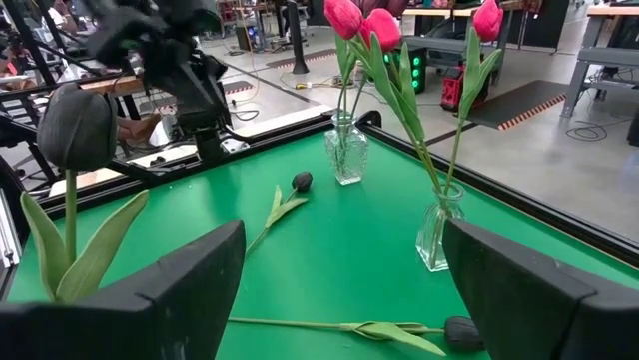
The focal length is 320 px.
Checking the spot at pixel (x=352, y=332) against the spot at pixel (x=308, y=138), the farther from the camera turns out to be the spot at pixel (x=308, y=138).
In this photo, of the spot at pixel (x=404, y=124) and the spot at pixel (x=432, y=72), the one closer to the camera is the spot at pixel (x=404, y=124).
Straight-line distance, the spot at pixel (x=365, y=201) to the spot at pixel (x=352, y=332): 26.5 cm.
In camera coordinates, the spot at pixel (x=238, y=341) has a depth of 38.5 cm.
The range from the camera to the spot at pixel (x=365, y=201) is 59.9 cm.
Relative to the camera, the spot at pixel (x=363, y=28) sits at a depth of 34.9 cm.
